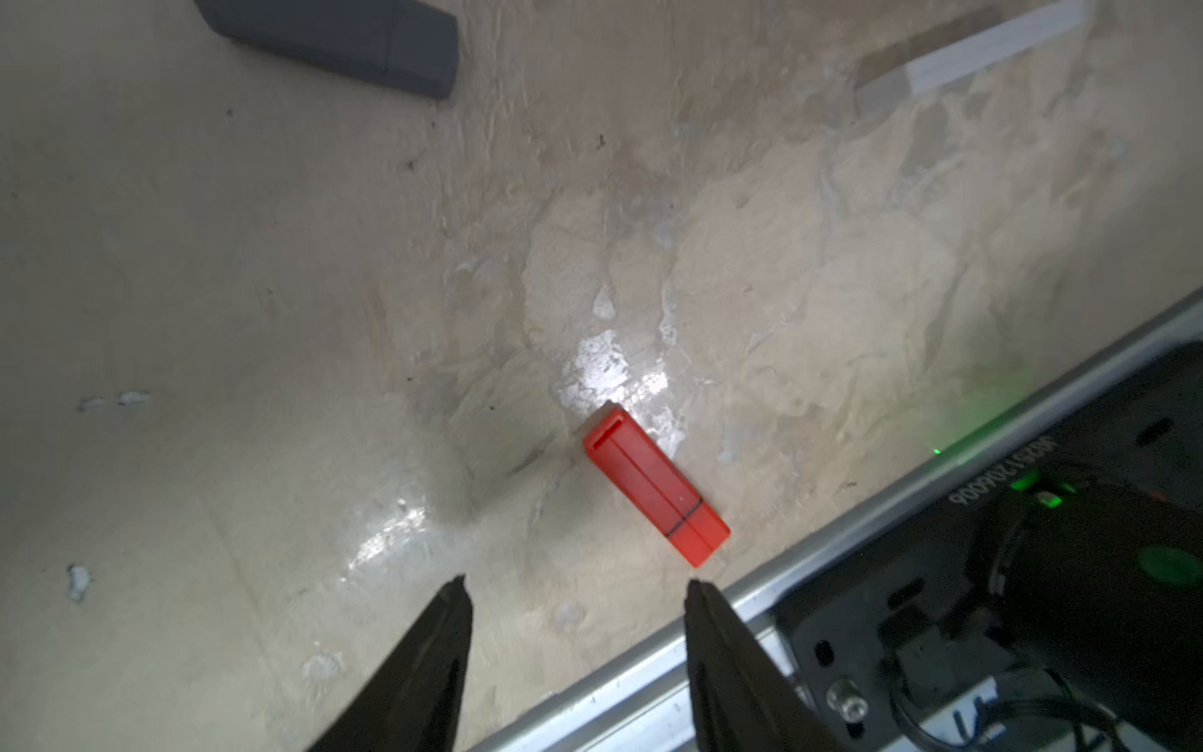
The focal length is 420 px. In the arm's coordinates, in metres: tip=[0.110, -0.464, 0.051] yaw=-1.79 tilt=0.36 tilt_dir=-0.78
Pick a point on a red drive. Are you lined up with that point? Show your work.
Red drive: at (620, 447)
Spot straight below the gripper: (562, 519)
Error right in the picture ≈ 0.017 m
Error up in the picture ≈ 0.021 m
Picture right, in the arm's axes = (cos(yaw), sin(yaw)) = (cos(-1.79), sin(-1.79)) = (-0.217, -0.976)
Picture up, in the arm's axes = (-sin(yaw), cos(yaw)) = (0.976, -0.217)
Move = error right · picture right + error up · picture up = 0.017 · (-0.217, -0.976) + 0.021 · (0.976, -0.217) = (0.017, -0.021) m
Goal = tip + move = (0.110, -0.464) + (0.017, -0.021) = (0.127, -0.485) m
Length of the move = √(0.017² + (-0.021)²) = 0.027 m
Lined up (within 0.02 m)? 0.027 ≥ 0.02, so no
